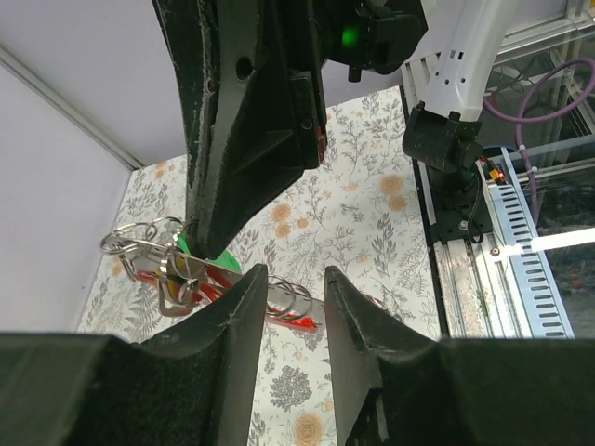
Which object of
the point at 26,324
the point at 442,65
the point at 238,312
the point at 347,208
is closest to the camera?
the point at 238,312

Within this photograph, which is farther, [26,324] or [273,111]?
[26,324]

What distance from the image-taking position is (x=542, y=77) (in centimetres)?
60.1

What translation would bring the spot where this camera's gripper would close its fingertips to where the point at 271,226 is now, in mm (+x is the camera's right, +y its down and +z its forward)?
(-47, -22, 512)

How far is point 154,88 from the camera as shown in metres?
0.797

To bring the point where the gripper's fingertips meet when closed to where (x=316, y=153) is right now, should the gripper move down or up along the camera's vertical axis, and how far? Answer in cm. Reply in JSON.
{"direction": "up", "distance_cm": 5.9}

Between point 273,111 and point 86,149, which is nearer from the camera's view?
point 273,111

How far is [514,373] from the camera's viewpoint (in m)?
0.033

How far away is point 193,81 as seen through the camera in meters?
0.158

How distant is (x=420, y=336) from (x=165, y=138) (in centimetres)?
95.5

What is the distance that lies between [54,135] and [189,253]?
2.799 feet

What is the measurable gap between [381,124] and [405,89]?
3.59 inches

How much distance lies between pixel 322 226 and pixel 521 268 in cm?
29.7

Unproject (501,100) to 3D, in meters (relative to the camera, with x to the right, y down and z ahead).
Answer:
(0.342, -0.216, 0.606)

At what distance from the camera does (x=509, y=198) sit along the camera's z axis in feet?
1.664

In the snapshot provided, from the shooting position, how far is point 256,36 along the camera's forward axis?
0.147 metres

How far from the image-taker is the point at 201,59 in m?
0.157

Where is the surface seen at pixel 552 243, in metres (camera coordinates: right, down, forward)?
(0.321, 0.020, 0.453)

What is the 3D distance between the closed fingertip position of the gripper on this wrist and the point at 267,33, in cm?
10.5

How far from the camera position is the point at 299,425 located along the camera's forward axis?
0.470 meters

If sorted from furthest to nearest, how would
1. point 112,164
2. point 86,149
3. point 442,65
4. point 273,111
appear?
point 112,164 → point 86,149 → point 442,65 → point 273,111

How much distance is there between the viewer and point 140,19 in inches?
26.43

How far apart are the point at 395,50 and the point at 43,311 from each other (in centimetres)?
79.0

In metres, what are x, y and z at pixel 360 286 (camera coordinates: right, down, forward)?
(0.089, 0.086, 0.533)

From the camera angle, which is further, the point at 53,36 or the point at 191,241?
the point at 53,36

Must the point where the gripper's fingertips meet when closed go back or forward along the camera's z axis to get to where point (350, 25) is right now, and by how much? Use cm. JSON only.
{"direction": "forward", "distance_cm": 10.7}

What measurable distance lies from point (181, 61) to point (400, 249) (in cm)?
44.1
